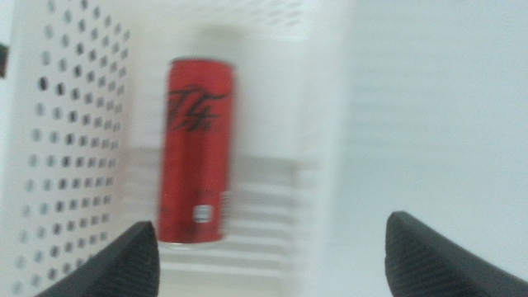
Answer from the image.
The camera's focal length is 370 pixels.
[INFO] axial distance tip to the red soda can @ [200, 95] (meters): 0.158
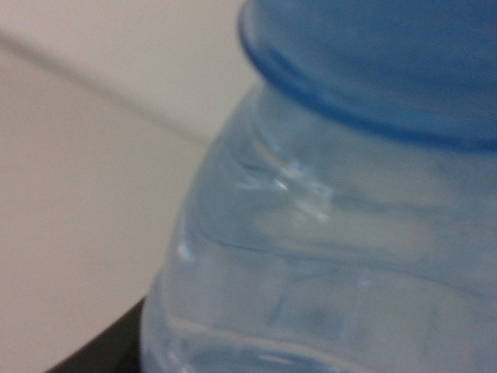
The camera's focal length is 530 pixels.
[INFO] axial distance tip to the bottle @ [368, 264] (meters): 0.106
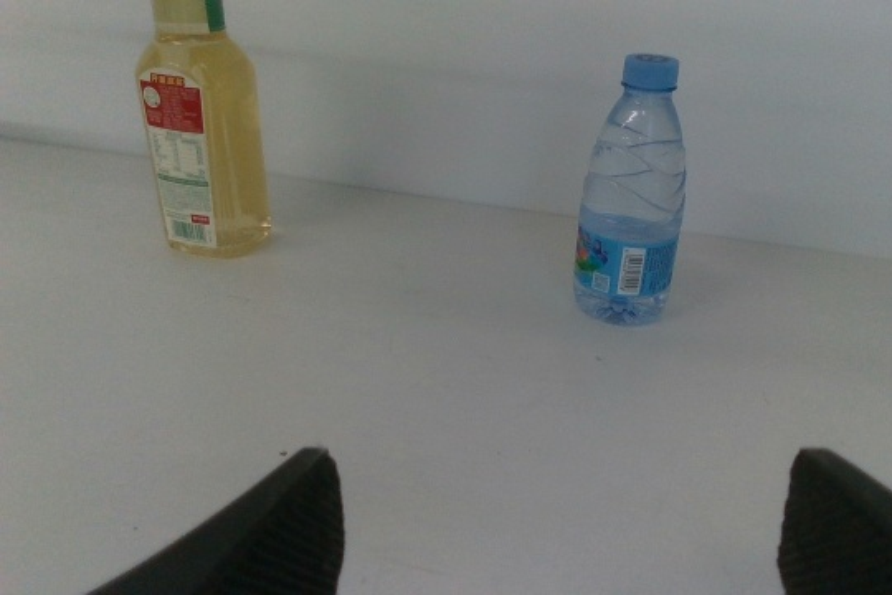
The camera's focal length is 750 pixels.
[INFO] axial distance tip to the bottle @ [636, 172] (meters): 0.345
